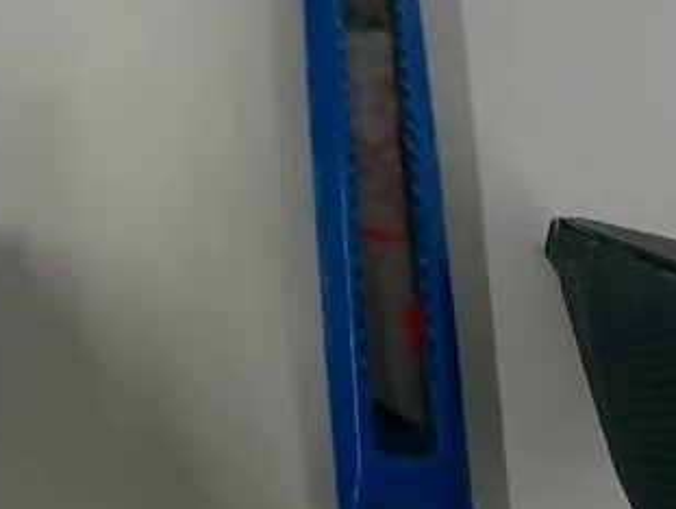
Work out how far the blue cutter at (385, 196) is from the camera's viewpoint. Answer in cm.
10.0 cm
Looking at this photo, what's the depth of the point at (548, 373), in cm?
10.8 cm
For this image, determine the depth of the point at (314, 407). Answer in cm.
10.4 cm
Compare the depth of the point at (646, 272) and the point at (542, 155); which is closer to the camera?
The point at (646, 272)
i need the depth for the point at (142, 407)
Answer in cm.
10.0 cm
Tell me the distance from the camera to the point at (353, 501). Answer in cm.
9.6 cm
